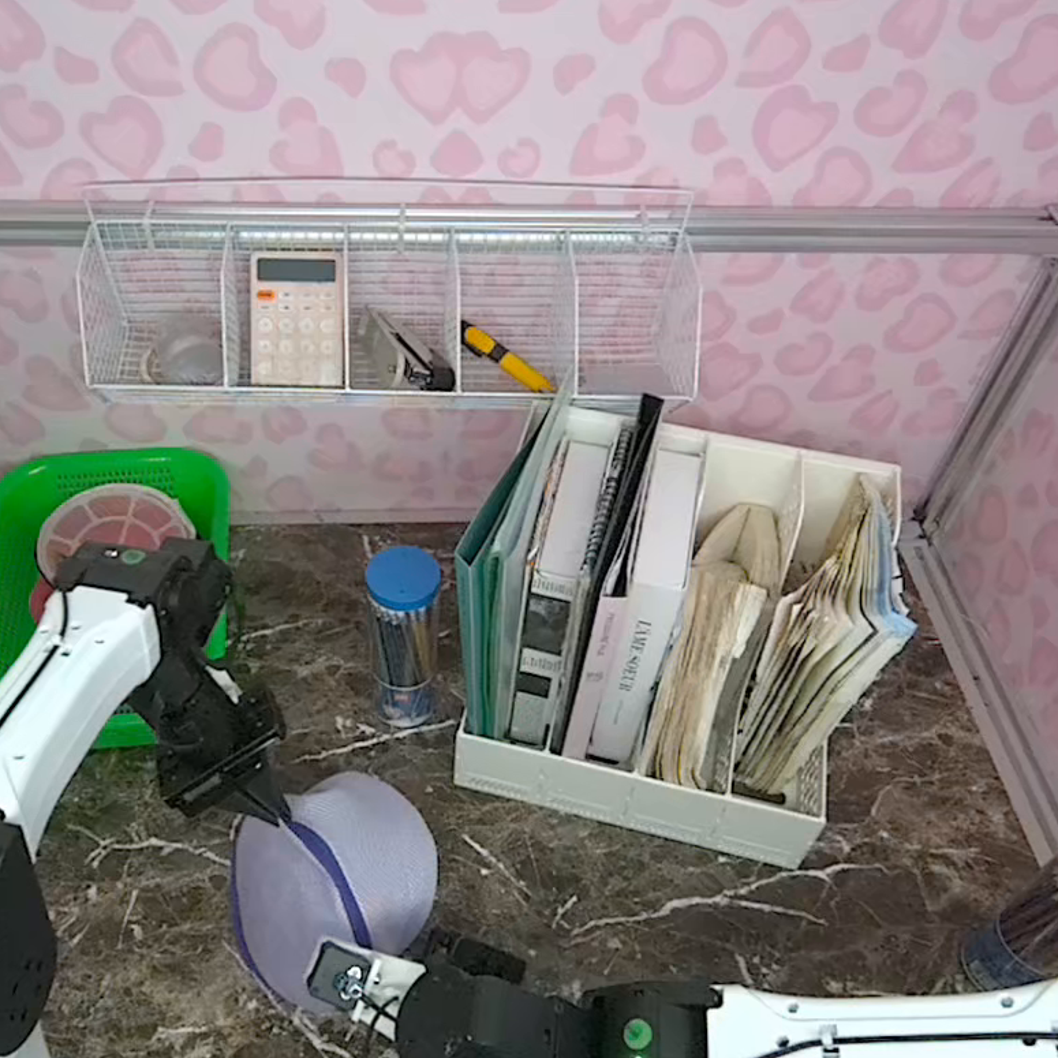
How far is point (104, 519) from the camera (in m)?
1.166
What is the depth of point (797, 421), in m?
1.173
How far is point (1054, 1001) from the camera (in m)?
0.452
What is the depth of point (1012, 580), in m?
1.140
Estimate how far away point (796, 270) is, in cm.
103.2
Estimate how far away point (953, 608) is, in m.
1.178
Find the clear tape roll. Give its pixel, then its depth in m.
(190, 359), 0.953 m
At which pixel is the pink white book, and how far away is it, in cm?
(636, 631), 85.6 cm
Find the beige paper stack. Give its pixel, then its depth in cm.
(690, 740), 89.4 cm
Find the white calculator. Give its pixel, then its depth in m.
(296, 298), 0.961 m
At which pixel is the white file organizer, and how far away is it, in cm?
(685, 621), 87.1 cm
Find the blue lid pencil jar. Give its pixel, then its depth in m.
(404, 582), 0.904 m
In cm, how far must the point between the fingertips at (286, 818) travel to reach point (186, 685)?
16.5
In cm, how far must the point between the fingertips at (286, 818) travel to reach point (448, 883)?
20.1
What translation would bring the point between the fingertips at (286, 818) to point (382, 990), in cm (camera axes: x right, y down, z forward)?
7.9, 6.2, -19.7
